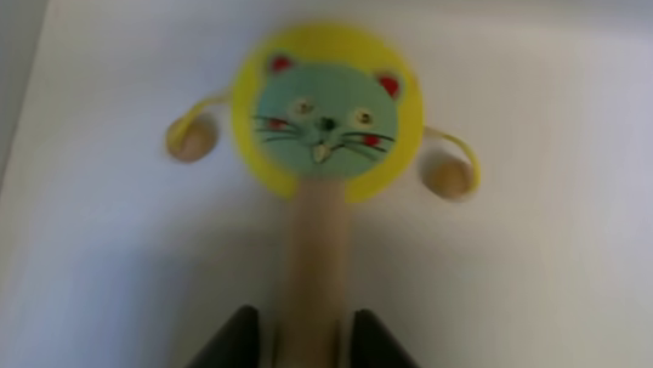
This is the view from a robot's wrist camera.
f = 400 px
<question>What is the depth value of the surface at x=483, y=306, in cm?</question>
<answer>about 10.6 cm</answer>
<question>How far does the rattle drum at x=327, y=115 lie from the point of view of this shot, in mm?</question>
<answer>about 107 mm</answer>
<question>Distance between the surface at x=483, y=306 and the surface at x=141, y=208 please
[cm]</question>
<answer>about 9.3 cm</answer>
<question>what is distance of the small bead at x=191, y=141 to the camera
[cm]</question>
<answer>about 10.4 cm</answer>
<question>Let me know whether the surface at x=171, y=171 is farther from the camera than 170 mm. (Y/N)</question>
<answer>N</answer>
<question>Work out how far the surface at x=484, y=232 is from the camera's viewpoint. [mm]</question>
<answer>about 110 mm</answer>
